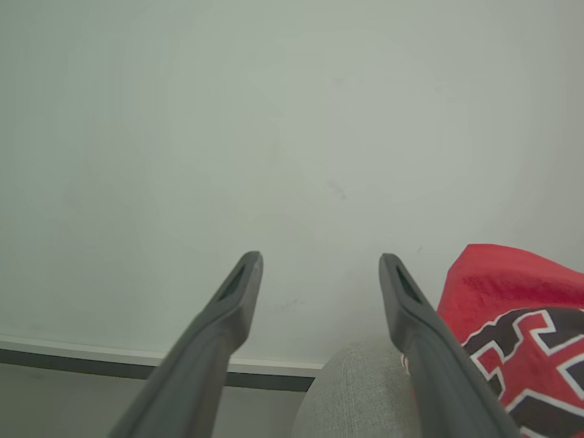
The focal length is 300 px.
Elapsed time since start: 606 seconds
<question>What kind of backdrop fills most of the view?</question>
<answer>Most of the view is filled by a plain, pale wall-like surface.</answer>
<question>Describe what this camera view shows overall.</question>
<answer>Two grey gripper fingers reach up from the bottom of the view in front of a plain, pale surface. At the lower right is red fabric with a black and white pattern, next to a rounded grey shape. A dark strip runs along the bottom of the pale surface.</answer>
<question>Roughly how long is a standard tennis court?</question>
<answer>A standard tennis court is about 23.8 metres (78 feet) long.</answer>
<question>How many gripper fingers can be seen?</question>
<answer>Two</answer>
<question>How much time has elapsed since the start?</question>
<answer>606 seconds</answer>
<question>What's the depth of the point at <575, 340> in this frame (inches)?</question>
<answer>4.4</answer>
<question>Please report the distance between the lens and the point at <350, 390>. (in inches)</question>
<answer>9.4</answer>
